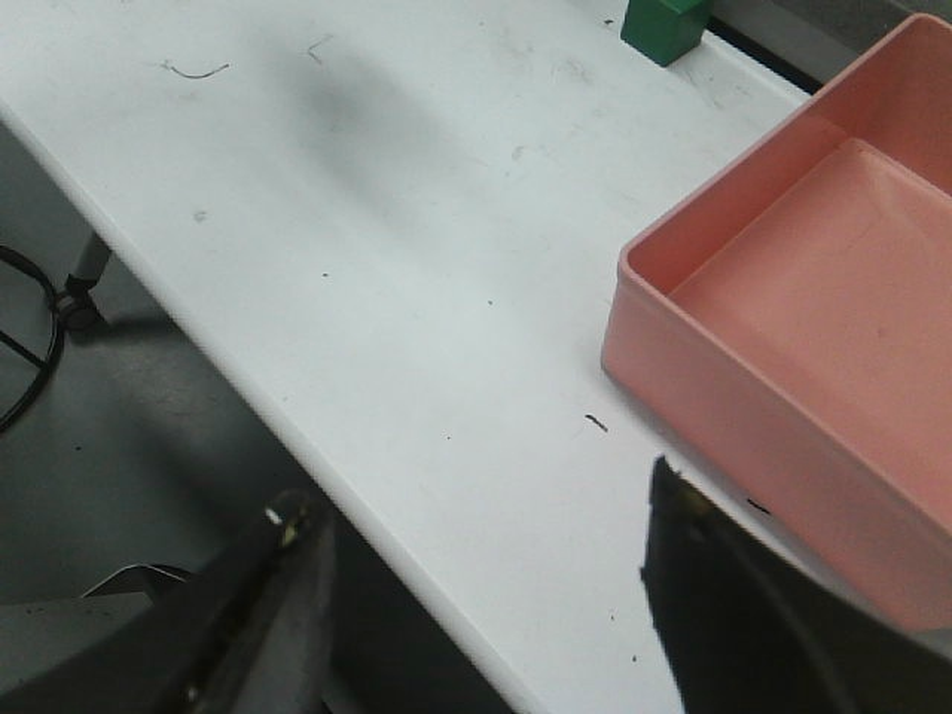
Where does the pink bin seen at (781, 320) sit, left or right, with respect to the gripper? right
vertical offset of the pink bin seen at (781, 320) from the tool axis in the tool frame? 81 millimeters down.
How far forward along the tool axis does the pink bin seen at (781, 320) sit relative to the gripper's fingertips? Approximately 344 millimeters.
